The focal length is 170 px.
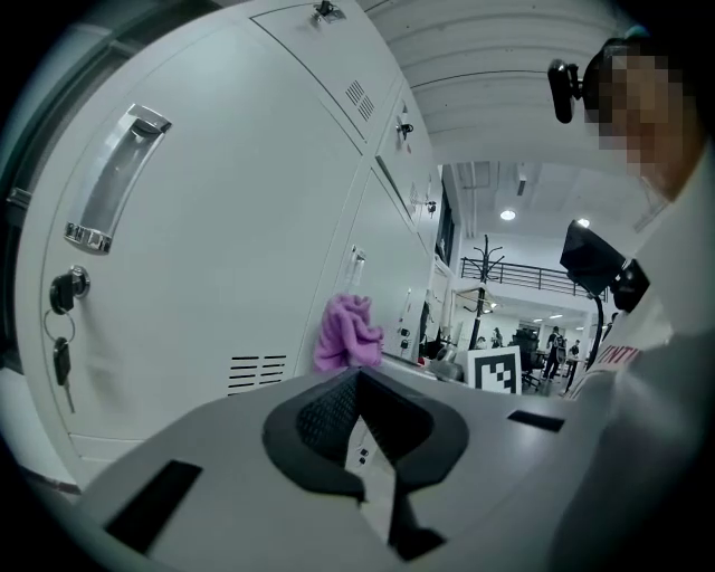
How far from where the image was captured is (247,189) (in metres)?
0.12

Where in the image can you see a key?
(58, 361)

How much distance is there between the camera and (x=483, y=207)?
14.570ft

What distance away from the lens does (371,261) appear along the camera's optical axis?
0.32m

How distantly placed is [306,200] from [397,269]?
0.971 feet

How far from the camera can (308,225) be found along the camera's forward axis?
0.619 feet

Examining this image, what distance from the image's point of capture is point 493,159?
1.05 metres

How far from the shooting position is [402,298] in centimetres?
49.1

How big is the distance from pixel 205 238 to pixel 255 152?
0.09 metres

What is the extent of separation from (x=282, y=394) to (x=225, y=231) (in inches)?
5.27

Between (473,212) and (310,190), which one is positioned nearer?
(310,190)

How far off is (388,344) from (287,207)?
0.42 metres

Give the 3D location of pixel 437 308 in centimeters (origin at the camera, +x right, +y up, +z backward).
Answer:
(72.0, -21.6, -144.6)

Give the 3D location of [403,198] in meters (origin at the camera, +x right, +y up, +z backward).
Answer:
(0.115, 0.220, -0.391)

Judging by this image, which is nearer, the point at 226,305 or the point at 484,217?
the point at 226,305

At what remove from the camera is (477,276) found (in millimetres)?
5596

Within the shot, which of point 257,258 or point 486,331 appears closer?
point 257,258

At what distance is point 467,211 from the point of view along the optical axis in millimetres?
4907
